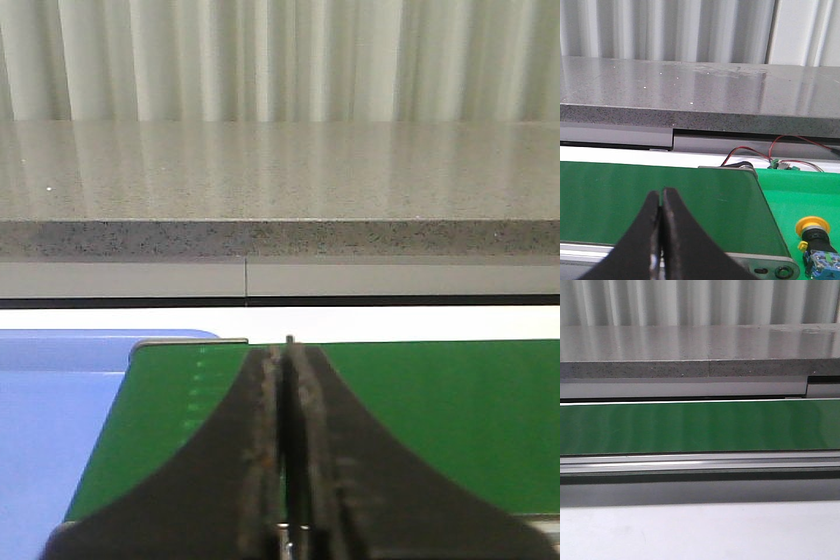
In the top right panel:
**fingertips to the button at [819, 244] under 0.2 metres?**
no

